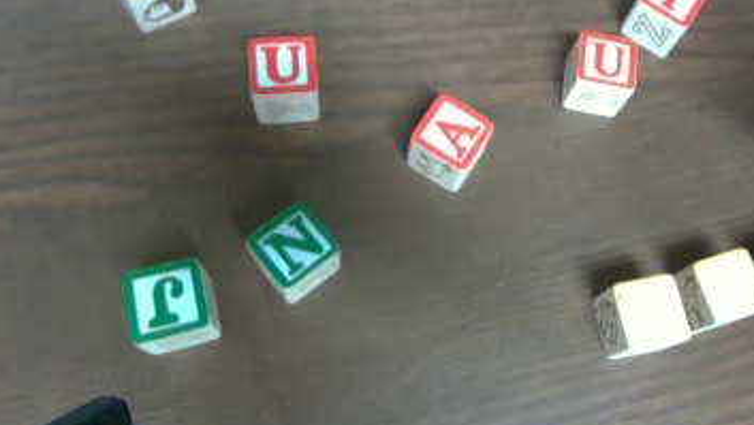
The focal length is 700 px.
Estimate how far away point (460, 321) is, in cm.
31.8
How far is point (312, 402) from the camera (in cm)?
29.5
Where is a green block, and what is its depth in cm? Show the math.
Location: (293, 244)
Opposite edges: (265, 275), (326, 229)
Span in the image = √((326 − 265)² + (275 − 229)²) = 76 px
Actual span ≈ 3.1 cm
Distance = focal length × actual span ÷ span in the image = 700 × 3.1 ÷ 76 = 28.6 cm
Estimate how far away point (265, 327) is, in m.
0.303
